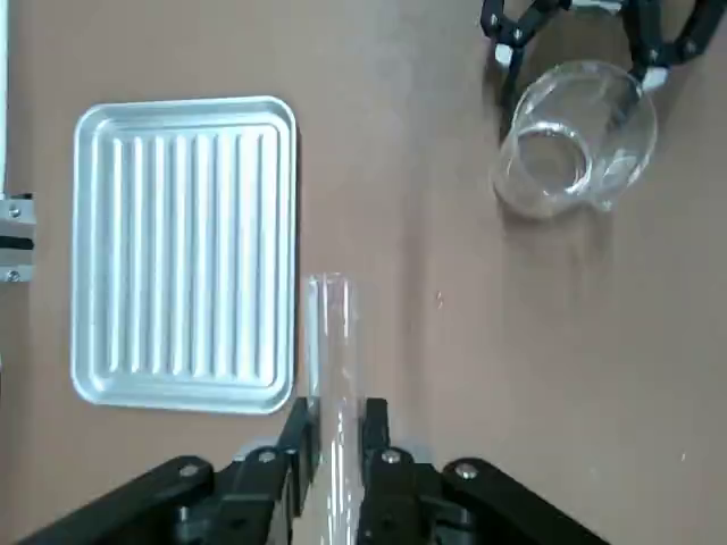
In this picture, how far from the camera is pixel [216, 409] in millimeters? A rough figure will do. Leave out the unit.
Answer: 362
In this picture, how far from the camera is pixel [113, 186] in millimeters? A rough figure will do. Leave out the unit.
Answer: 377
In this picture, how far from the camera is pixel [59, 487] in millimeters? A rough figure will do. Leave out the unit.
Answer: 391
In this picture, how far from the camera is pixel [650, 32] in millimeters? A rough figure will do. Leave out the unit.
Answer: 262
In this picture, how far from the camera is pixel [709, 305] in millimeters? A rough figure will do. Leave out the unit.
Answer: 321
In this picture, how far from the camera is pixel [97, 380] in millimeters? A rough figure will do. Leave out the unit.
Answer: 377
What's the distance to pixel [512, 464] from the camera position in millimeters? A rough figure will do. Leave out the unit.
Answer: 340
